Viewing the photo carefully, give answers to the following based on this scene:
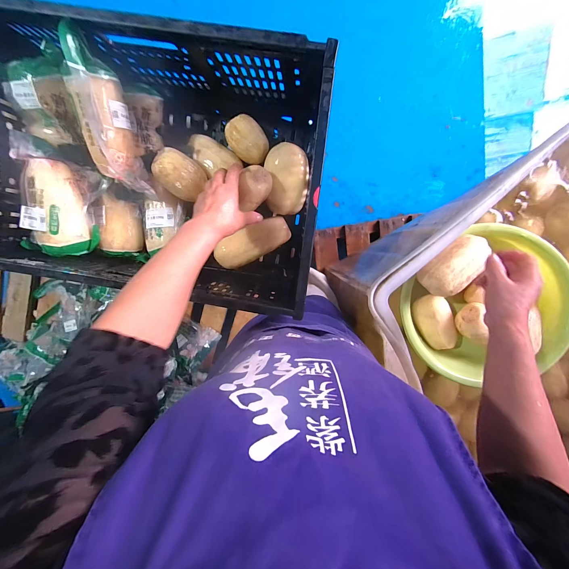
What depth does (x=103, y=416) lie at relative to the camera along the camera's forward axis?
0.213 metres

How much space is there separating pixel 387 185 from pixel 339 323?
94.3 centimetres

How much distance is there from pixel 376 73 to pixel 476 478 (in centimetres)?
143.7

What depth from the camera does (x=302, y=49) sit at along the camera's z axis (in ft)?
1.216

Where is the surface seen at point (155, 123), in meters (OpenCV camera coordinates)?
(-0.272, -0.341, 0.573)

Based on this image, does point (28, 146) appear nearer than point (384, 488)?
No

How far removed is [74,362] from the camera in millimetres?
240

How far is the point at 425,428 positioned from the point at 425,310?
1.587 feet

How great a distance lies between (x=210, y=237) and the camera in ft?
1.313

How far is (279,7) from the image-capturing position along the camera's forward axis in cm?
114.1

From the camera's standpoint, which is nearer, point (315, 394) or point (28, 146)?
point (315, 394)

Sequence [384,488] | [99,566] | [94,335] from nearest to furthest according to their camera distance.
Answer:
[99,566], [384,488], [94,335]

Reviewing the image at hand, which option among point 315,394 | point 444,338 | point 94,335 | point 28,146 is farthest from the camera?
point 444,338

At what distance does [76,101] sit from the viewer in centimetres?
45.2

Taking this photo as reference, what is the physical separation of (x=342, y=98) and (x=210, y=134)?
0.879 meters

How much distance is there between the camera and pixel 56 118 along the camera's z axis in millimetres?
491

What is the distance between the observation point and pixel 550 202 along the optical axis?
0.644m

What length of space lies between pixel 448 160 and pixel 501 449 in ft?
4.202

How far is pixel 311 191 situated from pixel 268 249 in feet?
0.718

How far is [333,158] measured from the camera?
1.245 metres

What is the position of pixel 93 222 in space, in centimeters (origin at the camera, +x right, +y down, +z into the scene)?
(-39.1, -12.8, 55.4)

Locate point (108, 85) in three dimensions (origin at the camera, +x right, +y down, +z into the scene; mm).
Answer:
(-304, -344, 467)
